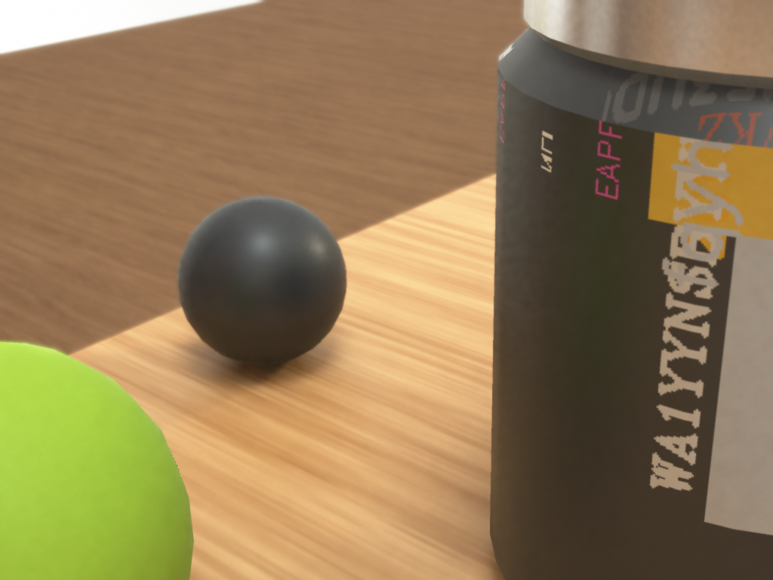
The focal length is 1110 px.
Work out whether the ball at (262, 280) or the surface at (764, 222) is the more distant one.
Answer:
the ball at (262, 280)
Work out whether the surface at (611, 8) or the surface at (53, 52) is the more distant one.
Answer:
the surface at (53, 52)
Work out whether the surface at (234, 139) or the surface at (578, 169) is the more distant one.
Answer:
the surface at (234, 139)
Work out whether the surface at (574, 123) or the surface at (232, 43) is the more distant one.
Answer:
the surface at (232, 43)
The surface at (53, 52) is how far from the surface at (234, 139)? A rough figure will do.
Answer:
166 cm
